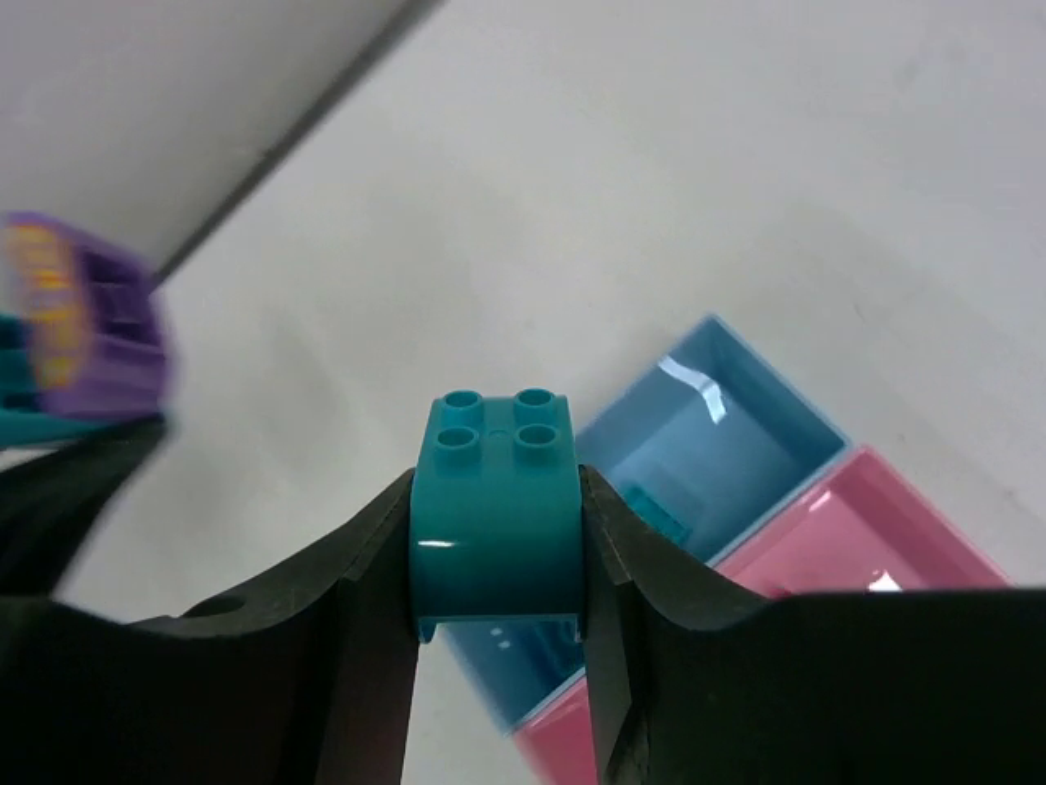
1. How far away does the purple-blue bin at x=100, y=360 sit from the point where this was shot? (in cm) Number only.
17.3
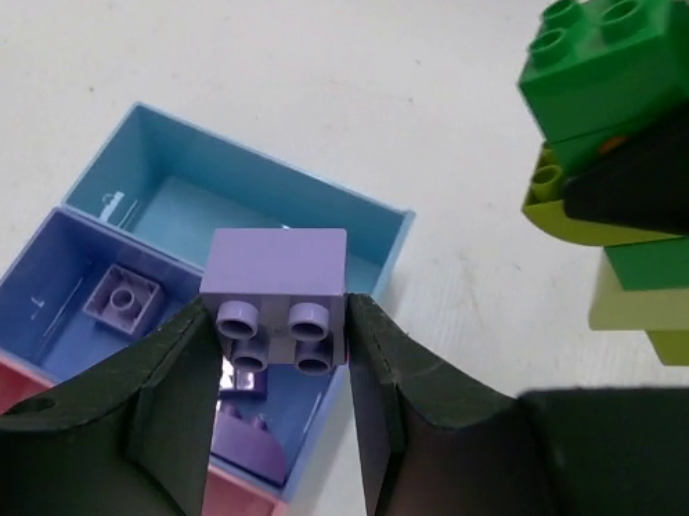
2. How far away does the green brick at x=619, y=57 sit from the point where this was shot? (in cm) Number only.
11.3
